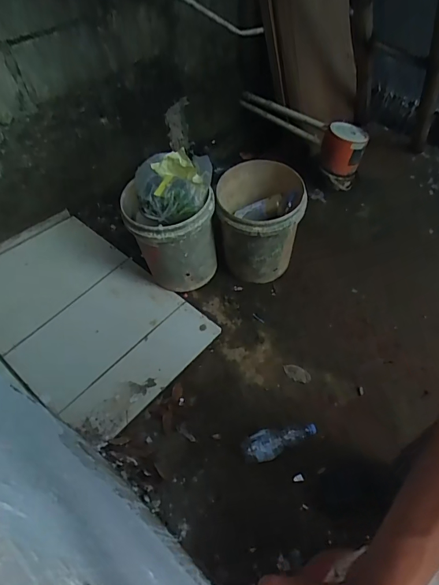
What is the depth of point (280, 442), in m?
1.173
